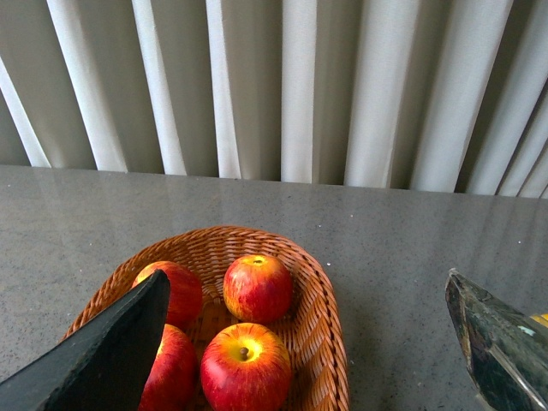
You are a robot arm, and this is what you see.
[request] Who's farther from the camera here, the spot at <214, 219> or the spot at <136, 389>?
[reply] The spot at <214, 219>.
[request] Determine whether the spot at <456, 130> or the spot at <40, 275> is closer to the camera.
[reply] The spot at <40, 275>.
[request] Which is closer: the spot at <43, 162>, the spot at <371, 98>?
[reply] The spot at <371, 98>.
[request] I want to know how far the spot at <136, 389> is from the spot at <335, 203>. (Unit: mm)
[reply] 575 millimeters.
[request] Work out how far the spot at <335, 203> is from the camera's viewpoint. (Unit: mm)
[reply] 635 millimeters.
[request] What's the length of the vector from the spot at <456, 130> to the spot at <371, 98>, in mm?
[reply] 163 millimeters.
